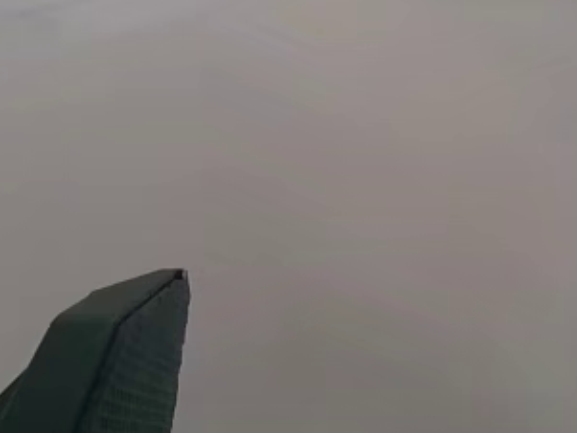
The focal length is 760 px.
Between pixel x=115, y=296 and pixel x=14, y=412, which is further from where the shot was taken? pixel x=115, y=296
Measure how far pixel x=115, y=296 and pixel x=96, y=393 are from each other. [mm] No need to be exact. 21 mm
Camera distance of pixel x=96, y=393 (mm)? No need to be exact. 68 mm
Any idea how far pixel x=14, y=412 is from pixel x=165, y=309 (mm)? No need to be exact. 27 mm
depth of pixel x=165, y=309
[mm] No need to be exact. 91 mm
